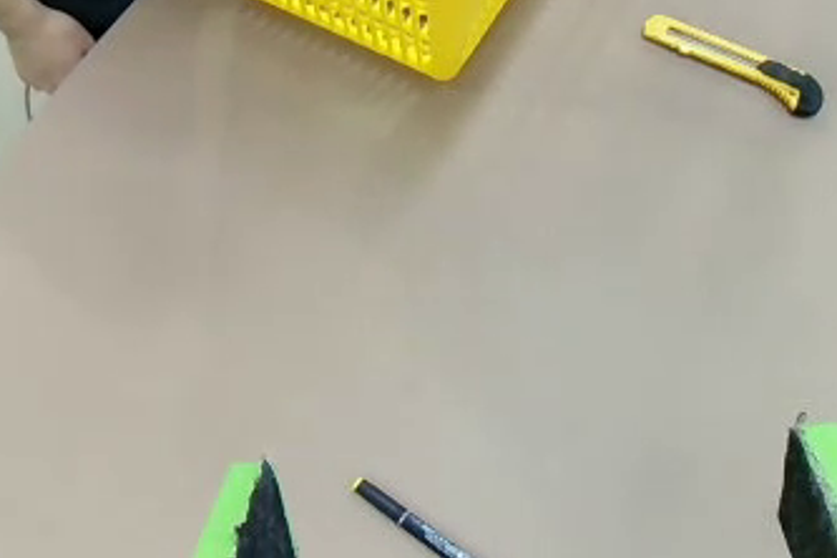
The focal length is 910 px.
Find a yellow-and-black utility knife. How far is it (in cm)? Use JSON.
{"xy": [785, 81], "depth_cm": 64.7}
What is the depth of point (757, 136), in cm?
63.7
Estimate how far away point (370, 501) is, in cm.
50.0
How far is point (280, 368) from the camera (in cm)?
53.9
